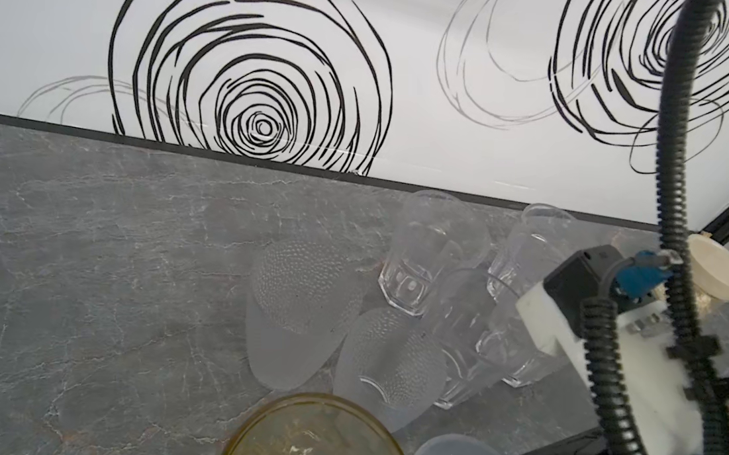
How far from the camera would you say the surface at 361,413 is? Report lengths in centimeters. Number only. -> 19.8
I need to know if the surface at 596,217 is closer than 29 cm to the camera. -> no
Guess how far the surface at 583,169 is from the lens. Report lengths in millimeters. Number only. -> 652
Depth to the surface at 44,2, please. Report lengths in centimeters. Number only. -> 41.1
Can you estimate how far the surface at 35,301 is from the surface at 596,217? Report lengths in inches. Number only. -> 28.6
